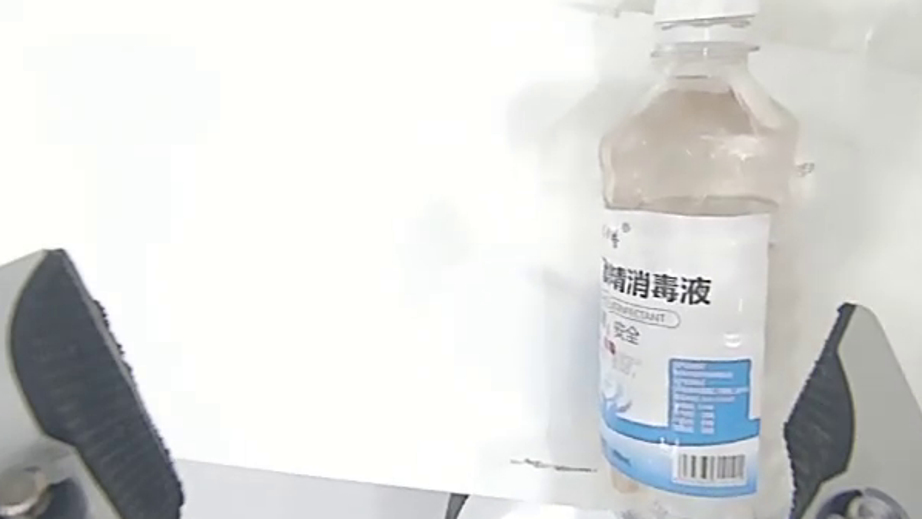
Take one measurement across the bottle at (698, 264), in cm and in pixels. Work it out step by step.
Physical size ≈ 4.9 cm
Edge pixels: (602, 264), (771, 264)
Size in pixels = 771 − 602 = 169 px
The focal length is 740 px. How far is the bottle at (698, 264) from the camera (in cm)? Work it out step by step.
Distance = focal length × physical size / size in pixels = 740 × 4.9 / 169 = 21.5 cm
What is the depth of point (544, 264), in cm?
27.8
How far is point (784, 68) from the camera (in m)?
0.253
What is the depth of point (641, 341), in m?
0.225
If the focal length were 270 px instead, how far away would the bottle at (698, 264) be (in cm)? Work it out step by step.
Distance = focal length × physical size / size in pixels = 270 × 4.9 / 169 = 7.8 cm
